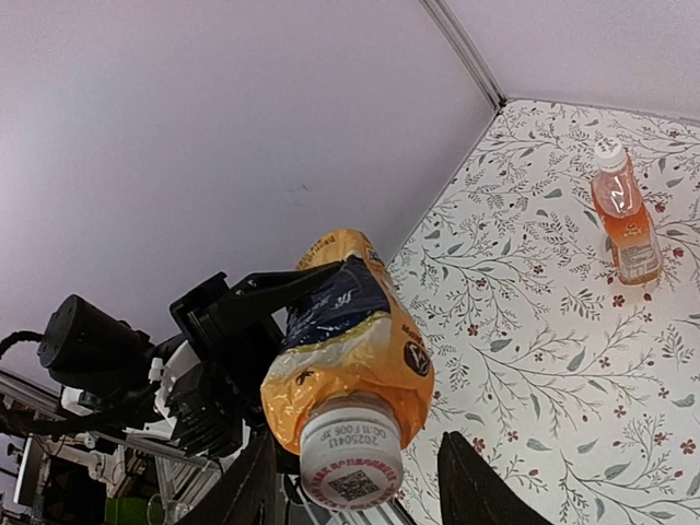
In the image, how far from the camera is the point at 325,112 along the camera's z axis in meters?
0.59

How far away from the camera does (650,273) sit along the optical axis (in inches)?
12.90

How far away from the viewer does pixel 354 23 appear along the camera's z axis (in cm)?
55.8

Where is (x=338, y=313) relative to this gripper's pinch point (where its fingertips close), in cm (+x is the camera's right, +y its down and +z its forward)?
(-0.7, -3.0, 6.4)

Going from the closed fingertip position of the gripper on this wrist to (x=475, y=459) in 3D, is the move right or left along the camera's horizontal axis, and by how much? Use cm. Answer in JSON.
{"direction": "right", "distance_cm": 2.7}

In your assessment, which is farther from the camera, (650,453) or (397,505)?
(397,505)

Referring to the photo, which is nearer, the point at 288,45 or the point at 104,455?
the point at 288,45

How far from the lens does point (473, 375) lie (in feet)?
1.53

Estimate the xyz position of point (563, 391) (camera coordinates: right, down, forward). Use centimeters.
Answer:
(25.0, 15.4, 37.2)

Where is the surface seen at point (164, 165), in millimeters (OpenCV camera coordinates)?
(-282, -143, 502)

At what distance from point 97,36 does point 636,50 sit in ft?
2.59

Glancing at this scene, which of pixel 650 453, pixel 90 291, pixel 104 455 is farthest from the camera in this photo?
pixel 104 455

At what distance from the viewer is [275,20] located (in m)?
0.50

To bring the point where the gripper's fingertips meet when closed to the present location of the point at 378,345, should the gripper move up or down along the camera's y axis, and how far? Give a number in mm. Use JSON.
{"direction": "up", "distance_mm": 24}

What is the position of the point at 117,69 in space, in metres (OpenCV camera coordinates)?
(-0.337, -0.275, 0.415)

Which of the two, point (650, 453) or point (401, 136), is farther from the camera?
point (401, 136)

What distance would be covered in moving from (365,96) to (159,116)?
0.35 meters

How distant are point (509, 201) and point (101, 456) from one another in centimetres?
140.4

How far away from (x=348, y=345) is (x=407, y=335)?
0.02m

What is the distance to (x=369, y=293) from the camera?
0.532 feet

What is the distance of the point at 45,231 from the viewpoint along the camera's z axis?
431mm

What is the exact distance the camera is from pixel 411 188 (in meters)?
0.73

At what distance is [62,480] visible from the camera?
1.82m

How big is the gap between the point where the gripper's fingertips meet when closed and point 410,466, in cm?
43.1

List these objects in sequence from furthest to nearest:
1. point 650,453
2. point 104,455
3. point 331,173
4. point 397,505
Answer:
point 104,455
point 331,173
point 397,505
point 650,453

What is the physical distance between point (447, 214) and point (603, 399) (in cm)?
41.6

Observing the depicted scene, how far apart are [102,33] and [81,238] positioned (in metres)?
0.31
